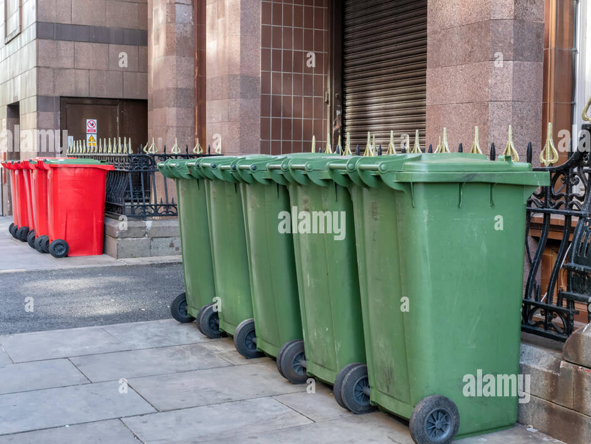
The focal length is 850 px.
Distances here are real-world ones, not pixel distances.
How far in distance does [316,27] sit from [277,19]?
87 centimetres

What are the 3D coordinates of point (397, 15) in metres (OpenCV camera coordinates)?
(1.69, -3.40, 14.17)

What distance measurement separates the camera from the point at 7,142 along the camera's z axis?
22.6m

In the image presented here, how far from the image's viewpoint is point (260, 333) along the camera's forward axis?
6.52 meters

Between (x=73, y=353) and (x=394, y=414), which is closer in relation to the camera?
(x=394, y=414)

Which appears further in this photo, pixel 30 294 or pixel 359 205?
pixel 30 294

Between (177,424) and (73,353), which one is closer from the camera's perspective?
(177,424)

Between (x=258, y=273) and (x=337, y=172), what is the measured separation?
1.42 m

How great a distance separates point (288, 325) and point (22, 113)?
1559cm

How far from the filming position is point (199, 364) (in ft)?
21.7

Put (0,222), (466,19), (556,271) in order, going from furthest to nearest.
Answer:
(0,222) → (466,19) → (556,271)

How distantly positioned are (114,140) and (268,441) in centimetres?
1463

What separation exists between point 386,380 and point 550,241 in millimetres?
3768

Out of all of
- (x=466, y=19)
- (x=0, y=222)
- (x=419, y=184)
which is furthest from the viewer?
(x=0, y=222)

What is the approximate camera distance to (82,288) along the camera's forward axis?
10.3m

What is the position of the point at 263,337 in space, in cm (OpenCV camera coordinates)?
(-24, 88, 646)

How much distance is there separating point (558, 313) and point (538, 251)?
0.48m

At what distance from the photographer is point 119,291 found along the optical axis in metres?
10.1

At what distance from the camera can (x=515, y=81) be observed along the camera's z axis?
8829 millimetres

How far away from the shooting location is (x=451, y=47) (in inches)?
373

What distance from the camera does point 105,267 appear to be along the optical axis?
1212 centimetres

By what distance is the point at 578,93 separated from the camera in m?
8.90

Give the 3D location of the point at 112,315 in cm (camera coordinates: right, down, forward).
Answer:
(-186, 95, 867)
